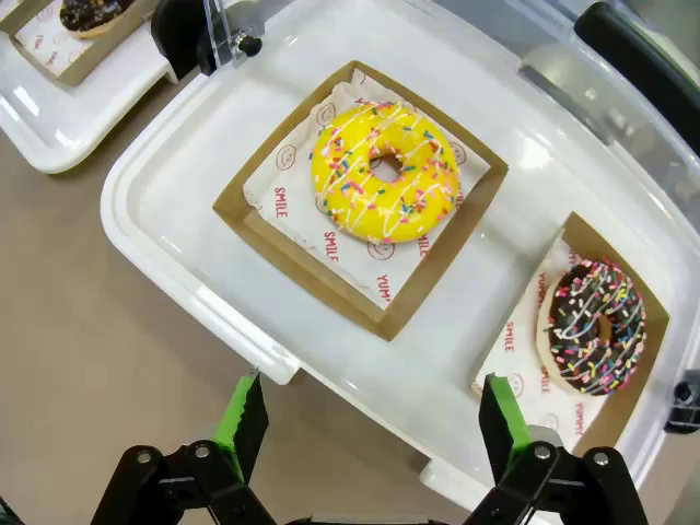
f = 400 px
Where the sprinkled donut at <592, 323> is the reference, is the yellow donut at <377, 210> right or left of it in the photo? left
Is the width of the yellow donut at <377, 210> too great for fingers that open to 200 mm? no
Relative to the photo, should the sprinkled donut at <592, 323> be pushed down or up so it arrives at the yellow donut at <377, 210>? up
